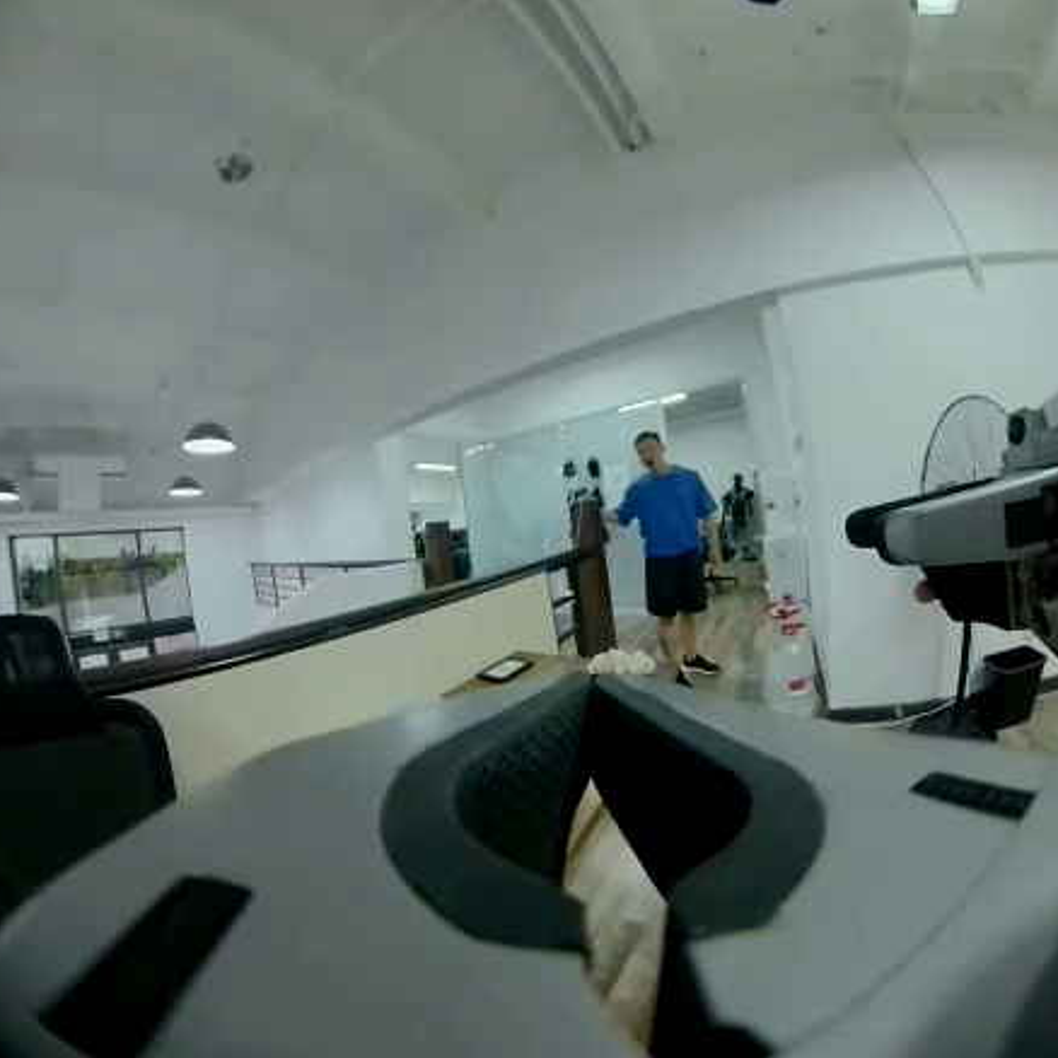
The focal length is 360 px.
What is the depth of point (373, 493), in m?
3.375
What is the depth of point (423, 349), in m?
2.612
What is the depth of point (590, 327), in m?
1.967
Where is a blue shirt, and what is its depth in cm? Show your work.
Pixel: (667, 501)
Endpoints: (656, 476), (679, 555)
Span in pixels = √((679 − 656)² + (555 − 476)²) = 82 px
Physical span ≈ 57.1 cm
Distance = focal length × physical span / span in pixels = 360 × 57.1 / 82 = 250.7 cm
